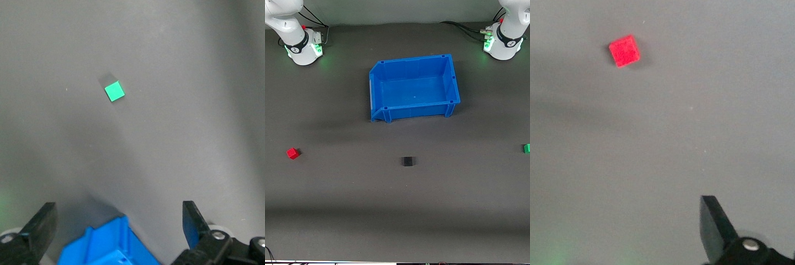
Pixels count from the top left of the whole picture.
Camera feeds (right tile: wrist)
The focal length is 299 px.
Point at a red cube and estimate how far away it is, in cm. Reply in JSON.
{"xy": [625, 51], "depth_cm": 45.2}
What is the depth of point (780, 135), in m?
0.51
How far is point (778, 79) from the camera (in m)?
0.48
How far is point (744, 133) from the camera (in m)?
0.51
